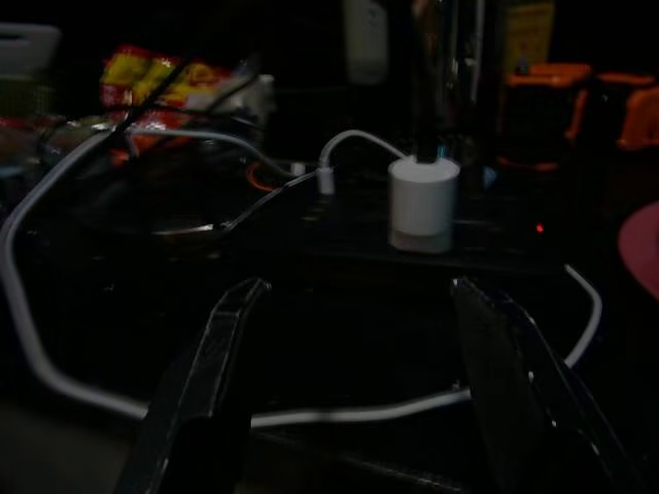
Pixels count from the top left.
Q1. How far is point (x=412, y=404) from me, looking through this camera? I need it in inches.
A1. around 7.6 in

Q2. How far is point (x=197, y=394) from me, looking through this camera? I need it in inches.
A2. around 2.7 in

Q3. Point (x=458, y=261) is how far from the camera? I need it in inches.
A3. around 9.5 in

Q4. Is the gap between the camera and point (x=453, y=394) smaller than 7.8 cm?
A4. no

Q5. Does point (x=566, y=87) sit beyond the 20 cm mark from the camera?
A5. yes

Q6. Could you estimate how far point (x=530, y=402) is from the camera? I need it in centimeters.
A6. around 7.0 cm

